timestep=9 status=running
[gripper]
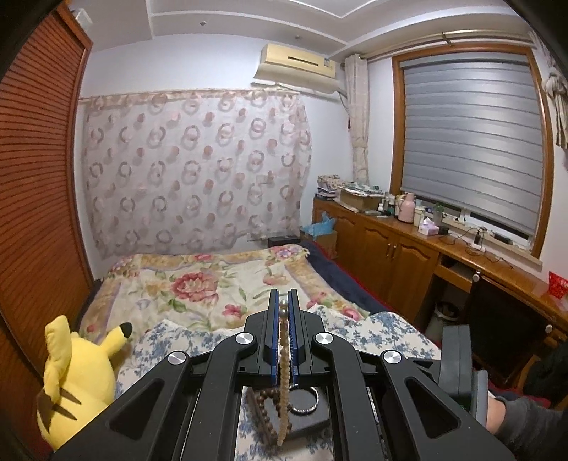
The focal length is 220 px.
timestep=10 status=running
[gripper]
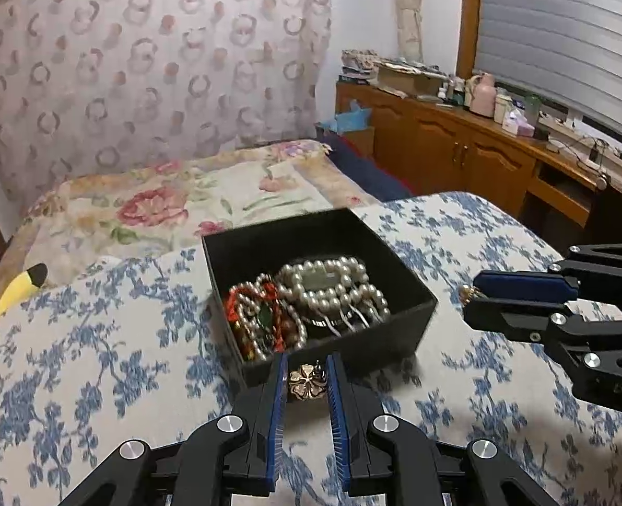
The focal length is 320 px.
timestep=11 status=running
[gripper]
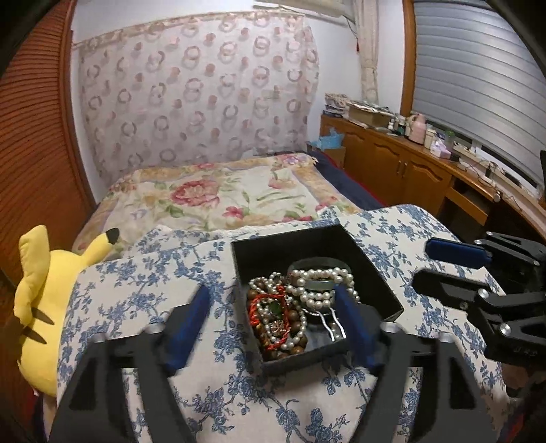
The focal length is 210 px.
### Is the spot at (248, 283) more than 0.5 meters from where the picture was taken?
no

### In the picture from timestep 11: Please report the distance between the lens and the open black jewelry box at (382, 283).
0.17 meters

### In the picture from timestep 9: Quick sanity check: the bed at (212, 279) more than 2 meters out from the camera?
no

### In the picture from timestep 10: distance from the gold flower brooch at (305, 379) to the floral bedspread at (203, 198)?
1.01 meters

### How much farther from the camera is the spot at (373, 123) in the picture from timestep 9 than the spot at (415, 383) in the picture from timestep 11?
1.79 meters

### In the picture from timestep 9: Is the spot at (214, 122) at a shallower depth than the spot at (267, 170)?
yes

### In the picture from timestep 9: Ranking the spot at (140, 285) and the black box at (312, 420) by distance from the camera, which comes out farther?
the spot at (140, 285)

